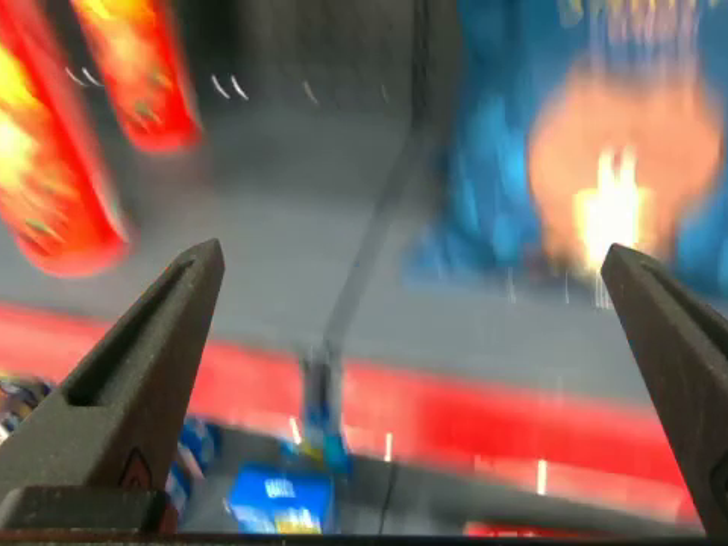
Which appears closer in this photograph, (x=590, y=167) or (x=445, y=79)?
(x=590, y=167)

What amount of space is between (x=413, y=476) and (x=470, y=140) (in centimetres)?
46.3

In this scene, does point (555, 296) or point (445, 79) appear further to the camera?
point (445, 79)

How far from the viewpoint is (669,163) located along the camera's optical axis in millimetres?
212

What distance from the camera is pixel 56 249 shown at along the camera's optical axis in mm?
304

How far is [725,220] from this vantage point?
216 mm

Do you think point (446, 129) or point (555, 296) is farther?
point (446, 129)

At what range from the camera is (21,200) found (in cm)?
28.4

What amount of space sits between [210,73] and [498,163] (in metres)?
0.347

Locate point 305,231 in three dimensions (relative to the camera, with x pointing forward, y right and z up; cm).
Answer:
(33.1, -3.9, 2.8)

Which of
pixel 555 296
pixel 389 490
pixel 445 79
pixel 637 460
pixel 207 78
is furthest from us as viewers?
pixel 389 490

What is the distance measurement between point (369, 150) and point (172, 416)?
0.340 metres

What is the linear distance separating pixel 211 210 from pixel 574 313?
0.250m

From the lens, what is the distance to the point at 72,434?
7.0cm

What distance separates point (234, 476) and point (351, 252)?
40.7 cm

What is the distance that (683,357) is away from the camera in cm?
8.8

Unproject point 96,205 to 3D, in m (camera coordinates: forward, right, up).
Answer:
(0.300, -0.160, 0.040)

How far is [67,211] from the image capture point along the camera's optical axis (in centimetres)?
29.2

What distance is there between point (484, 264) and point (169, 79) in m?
0.296

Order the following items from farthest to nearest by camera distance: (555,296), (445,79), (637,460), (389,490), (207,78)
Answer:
(389,490), (207,78), (445,79), (555,296), (637,460)

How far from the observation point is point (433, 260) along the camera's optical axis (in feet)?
0.919

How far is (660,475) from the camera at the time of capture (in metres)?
0.218

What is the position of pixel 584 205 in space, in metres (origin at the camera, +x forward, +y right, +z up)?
(0.229, 0.103, 0.032)
